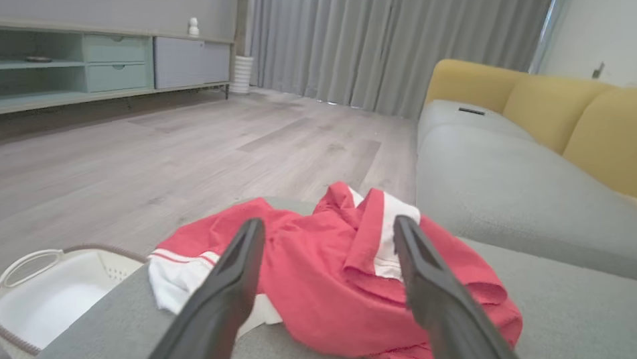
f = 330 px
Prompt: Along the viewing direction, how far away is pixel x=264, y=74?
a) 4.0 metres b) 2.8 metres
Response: a

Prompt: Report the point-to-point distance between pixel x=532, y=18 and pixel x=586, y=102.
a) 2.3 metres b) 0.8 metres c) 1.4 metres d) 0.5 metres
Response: a

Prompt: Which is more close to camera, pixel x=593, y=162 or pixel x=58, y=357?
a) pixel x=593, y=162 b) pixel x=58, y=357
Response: b

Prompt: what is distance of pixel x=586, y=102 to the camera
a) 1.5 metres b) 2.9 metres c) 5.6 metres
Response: a

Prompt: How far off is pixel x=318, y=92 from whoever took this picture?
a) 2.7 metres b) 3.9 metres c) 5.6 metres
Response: b

